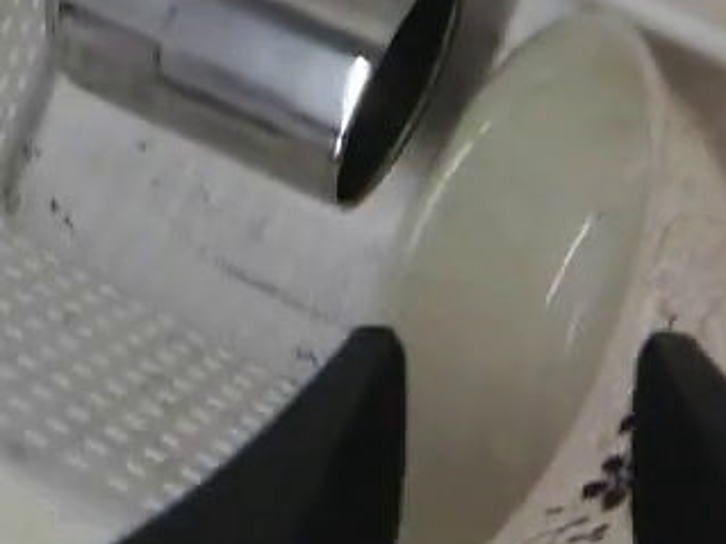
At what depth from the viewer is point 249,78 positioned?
0.247m

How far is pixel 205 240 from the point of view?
1.057ft

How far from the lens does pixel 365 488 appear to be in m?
0.101

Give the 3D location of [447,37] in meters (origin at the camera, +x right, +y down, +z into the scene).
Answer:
(0.021, -0.060, 0.283)

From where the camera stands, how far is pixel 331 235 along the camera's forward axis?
1.020ft

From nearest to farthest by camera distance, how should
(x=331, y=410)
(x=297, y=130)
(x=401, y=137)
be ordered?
(x=331, y=410), (x=297, y=130), (x=401, y=137)

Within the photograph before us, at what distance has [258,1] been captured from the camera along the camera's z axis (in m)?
0.243

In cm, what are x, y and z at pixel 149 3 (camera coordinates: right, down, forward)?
(-4.7, -5.9, 24.9)

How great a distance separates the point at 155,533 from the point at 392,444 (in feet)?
0.123

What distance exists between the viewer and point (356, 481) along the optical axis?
9.6 cm

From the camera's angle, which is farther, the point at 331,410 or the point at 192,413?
the point at 192,413

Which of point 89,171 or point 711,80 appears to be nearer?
point 711,80

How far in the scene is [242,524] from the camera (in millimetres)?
81

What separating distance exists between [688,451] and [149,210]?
0.248 m

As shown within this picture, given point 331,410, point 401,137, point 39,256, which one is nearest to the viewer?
point 331,410

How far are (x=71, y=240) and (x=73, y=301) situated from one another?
0.068 feet

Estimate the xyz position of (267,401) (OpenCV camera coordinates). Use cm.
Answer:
(-2.4, 3.3, 30.6)

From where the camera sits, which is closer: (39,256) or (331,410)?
(331,410)

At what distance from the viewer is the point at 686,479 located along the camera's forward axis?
97 millimetres

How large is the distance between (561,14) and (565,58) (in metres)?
0.014

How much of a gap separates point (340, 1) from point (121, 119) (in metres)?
0.103

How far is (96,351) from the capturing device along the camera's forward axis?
0.993ft

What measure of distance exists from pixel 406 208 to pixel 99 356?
86 mm
